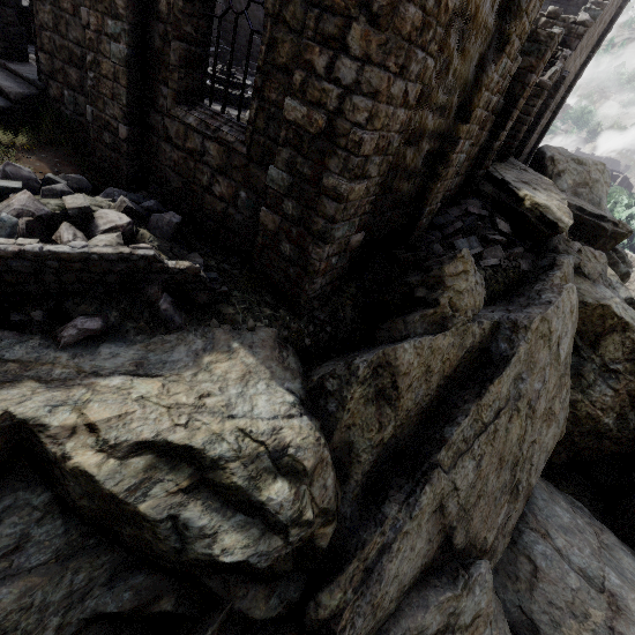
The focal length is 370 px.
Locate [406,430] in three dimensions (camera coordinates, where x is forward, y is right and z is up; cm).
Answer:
(690, 164, -209)

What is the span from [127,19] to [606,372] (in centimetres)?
1723

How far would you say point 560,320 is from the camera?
10.1 meters

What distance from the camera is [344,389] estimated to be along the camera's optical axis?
219 inches

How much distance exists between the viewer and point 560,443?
14.7 meters

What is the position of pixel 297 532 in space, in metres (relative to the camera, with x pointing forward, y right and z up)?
(4.41, -0.25, -2.56)

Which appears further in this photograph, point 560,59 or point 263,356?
point 560,59

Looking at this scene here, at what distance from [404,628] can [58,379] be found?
6641 millimetres

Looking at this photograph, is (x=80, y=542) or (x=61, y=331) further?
(x=61, y=331)

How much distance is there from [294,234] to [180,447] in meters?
3.52

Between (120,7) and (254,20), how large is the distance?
947 inches

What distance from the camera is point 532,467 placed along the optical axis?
34.7 feet

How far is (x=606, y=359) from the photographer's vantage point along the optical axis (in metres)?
13.7

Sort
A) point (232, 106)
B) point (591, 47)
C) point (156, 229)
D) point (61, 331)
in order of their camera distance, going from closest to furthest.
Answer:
point (61, 331) < point (156, 229) < point (232, 106) < point (591, 47)

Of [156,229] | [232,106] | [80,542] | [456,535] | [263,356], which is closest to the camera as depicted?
[80,542]

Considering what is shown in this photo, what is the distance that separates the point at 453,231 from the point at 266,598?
1094 cm

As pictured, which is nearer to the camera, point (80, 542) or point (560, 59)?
point (80, 542)

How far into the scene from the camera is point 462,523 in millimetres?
7474

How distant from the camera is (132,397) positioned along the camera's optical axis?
4364mm

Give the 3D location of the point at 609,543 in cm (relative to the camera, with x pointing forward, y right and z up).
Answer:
(1194, 918, -713)

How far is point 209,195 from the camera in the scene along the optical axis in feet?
23.5

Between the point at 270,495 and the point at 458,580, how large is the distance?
514cm

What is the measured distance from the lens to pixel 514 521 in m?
10.3
